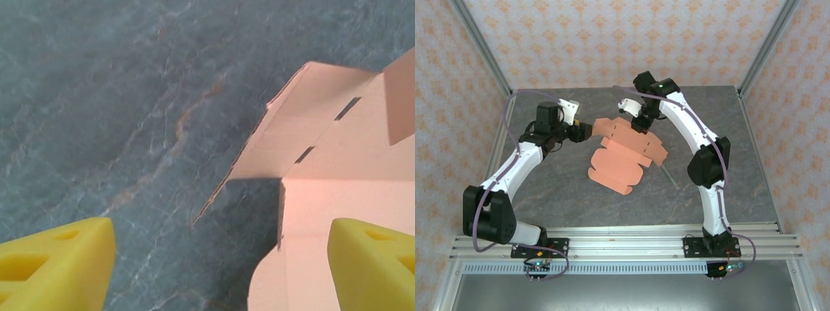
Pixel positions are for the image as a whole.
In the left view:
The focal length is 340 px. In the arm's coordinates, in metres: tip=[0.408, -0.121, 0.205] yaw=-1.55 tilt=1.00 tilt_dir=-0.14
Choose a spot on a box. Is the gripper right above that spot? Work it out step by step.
Box: pixel (351, 158)
Where the gripper would land: (166, 279)
Offset right in the image: about 0.119 m
Offset up in the image: about 0.073 m
Image right, in the arm's axes = (cos(yaw), sin(yaw)) = (cos(-1.55), sin(-1.55)) = (0.021, -1.000)
Image up, in the arm's axes = (-sin(yaw), cos(yaw)) = (1.000, 0.021)
Move = offset right * image right + offset up * image up = 0.119 * (0.021, -1.000) + 0.073 * (1.000, 0.021) = (0.075, -0.117) m
New position = tip + move = (0.408, -0.121) + (0.075, -0.117) = (0.483, -0.238) m
Distance to move = sqrt(0.075^2 + (-0.117)^2) = 0.139 m
Lined up (within 0.02 m)? 0.139 >= 0.02, so no
